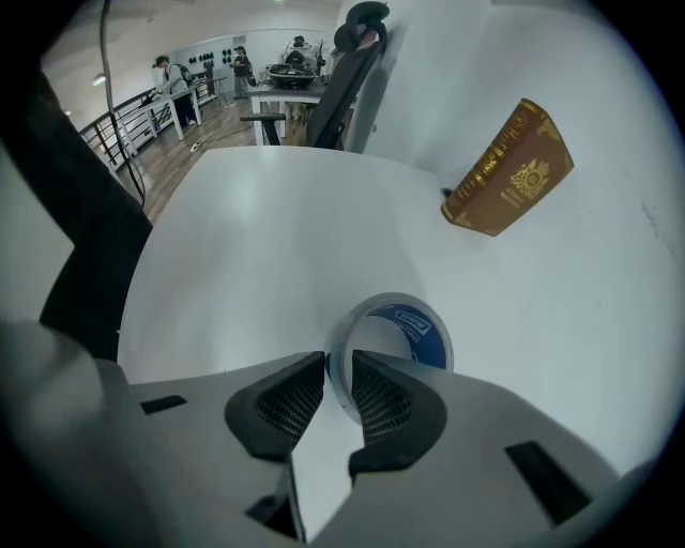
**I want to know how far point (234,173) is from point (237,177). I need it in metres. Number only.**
0.011

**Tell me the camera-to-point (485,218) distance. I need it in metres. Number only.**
0.238

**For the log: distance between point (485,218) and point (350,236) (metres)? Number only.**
0.269

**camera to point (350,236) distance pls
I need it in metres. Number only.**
0.194

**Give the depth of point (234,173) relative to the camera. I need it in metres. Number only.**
0.201

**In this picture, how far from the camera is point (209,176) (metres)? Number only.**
0.190

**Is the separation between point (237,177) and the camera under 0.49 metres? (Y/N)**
Y

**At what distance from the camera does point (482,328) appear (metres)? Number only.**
0.184

